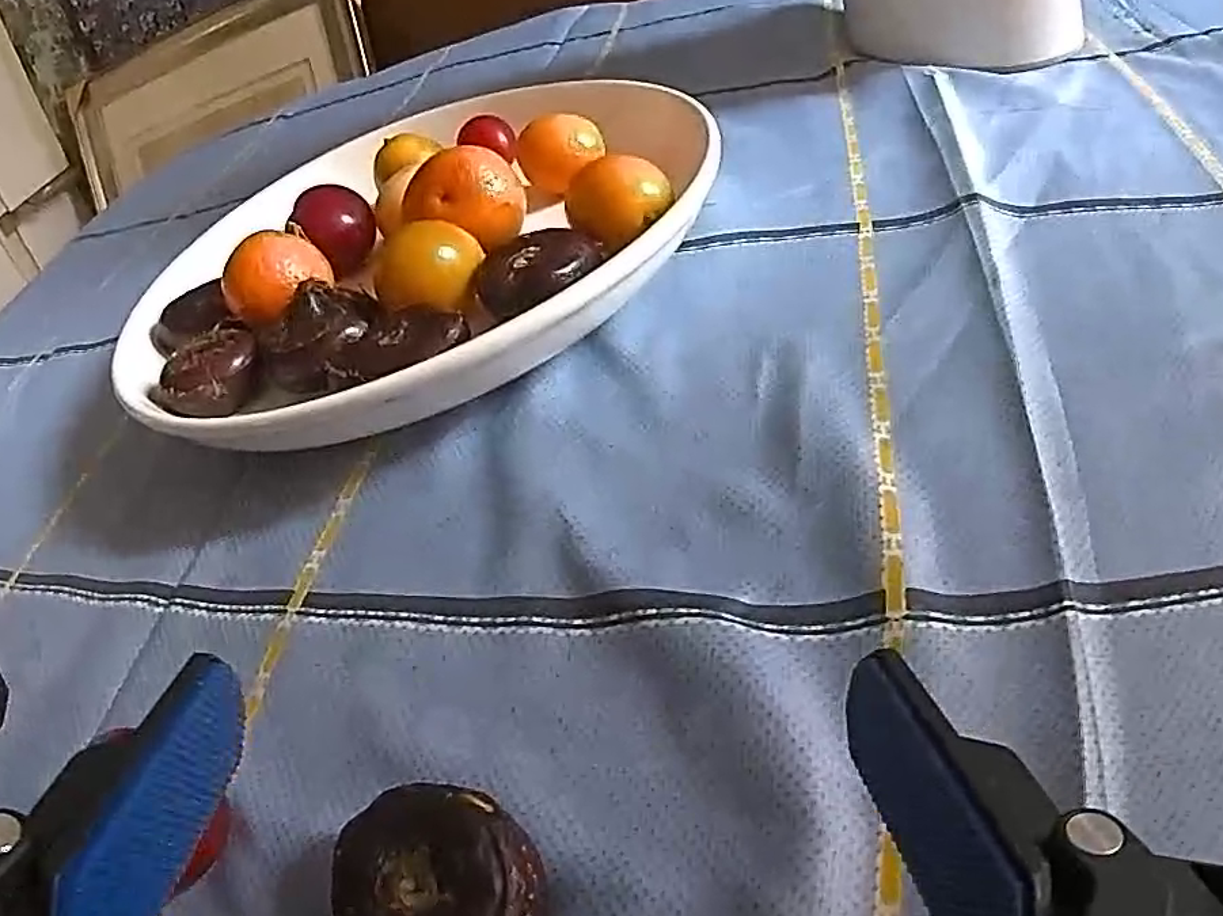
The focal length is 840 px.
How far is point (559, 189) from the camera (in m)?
0.339
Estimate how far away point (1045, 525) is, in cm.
16.6
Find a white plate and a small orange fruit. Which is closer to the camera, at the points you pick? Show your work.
White plate: pixel (660, 125), depth ≈ 33.4 cm
Small orange fruit: pixel (463, 186), depth ≈ 29.3 cm
Depths: 29.3 < 33.4
Closer: small orange fruit
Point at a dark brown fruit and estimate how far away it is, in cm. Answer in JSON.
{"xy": [441, 897], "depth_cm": 12.9}
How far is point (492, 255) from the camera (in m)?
0.276
